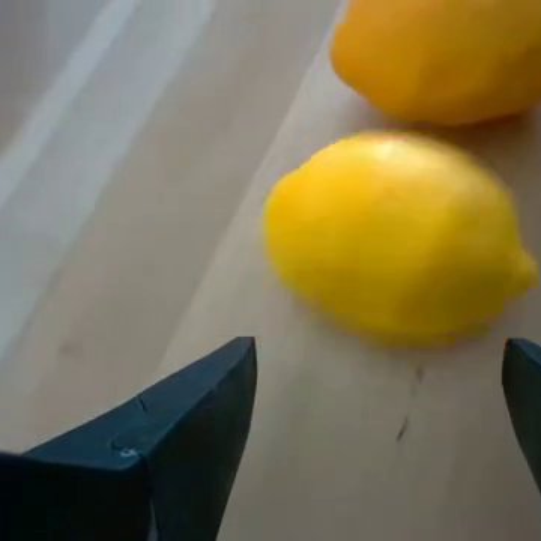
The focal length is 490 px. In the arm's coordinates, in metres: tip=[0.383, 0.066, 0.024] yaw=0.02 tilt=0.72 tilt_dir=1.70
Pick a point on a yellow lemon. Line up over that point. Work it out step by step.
Yellow lemon: at (395, 233)
Spot straight below the gripper: (385, 382)
Offset right in the image ≈ 0.004 m
Offset up in the image ≈ 0.029 m
Image right, in the arm's axes = (cos(yaw), sin(yaw)) = (cos(0.02), sin(0.02)) = (1.000, 0.020)
Image up, in the arm's axes = (-sin(yaw), cos(yaw)) = (-0.020, 1.000)
Move = offset right × image right + offset up × image up = 0.004 × (1.000, 0.020) + 0.029 × (-0.020, 1.000) = (0.003, 0.029) m
Goal = tip + move = (0.383, 0.066) + (0.003, 0.029) = (0.386, 0.095) m
Length of the move = √(0.003² + 0.029²) = 0.029 m
Lined up before the move (within 0.02 m)? 0.029 ≥ 0.02, so no
